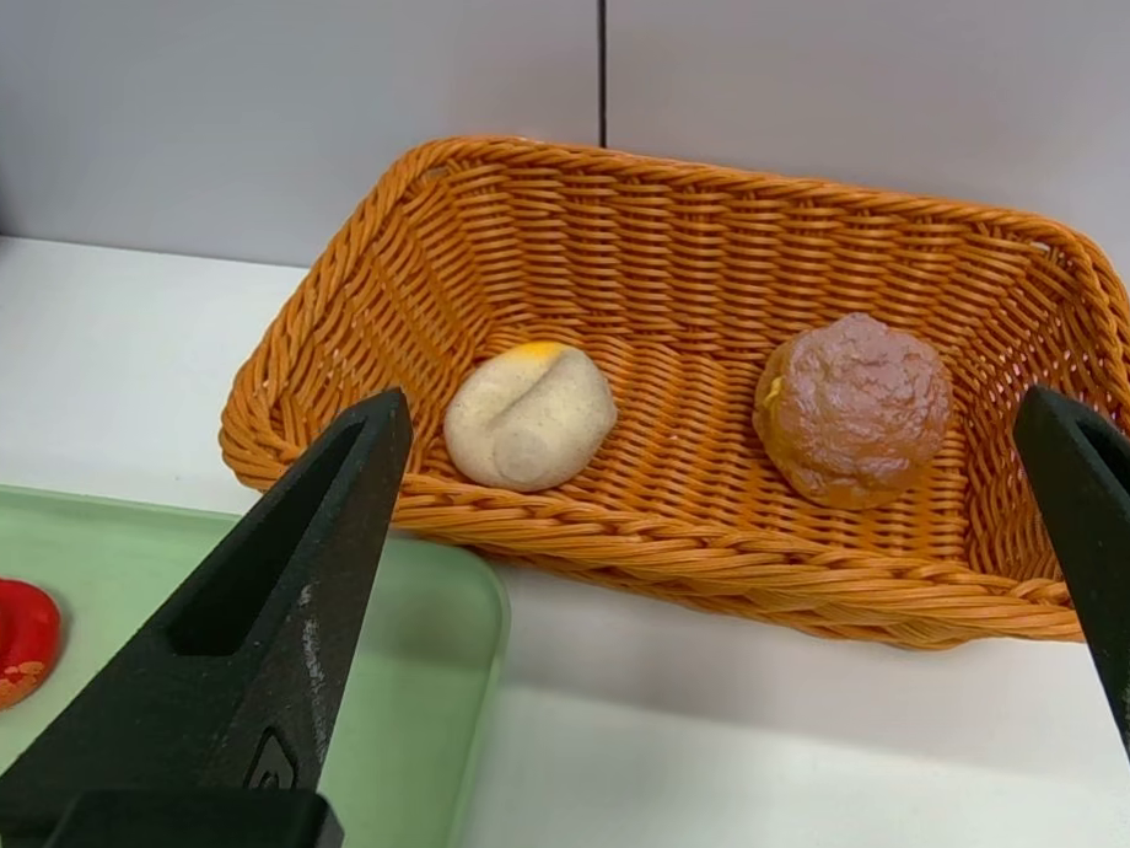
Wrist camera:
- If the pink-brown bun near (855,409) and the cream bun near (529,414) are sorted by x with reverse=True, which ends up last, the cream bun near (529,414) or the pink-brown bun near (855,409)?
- The cream bun.
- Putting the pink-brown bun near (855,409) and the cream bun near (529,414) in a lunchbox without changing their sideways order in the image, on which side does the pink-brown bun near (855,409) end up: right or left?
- Right.
